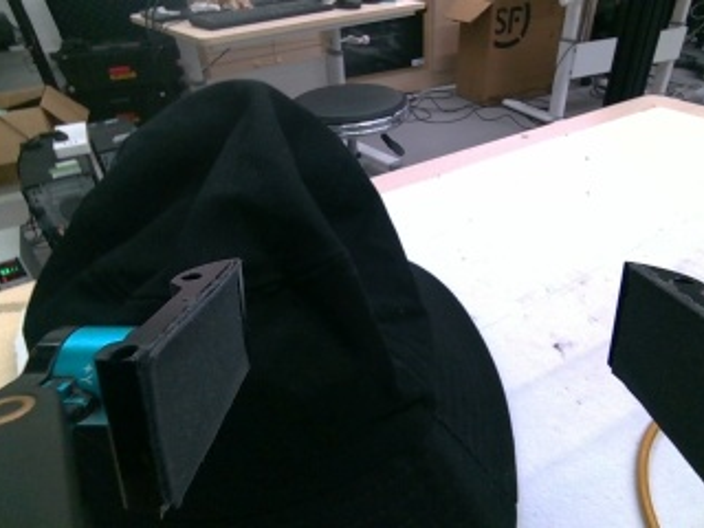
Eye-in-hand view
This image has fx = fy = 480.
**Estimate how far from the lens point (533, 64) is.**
approx. 260.1 cm

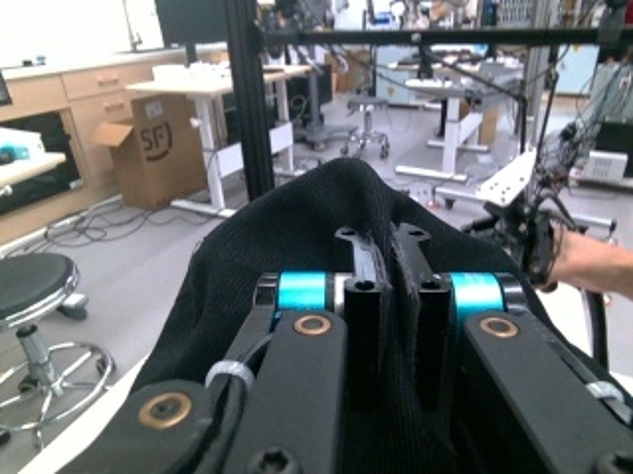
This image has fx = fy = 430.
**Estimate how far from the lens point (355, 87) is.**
approx. 503.4 cm

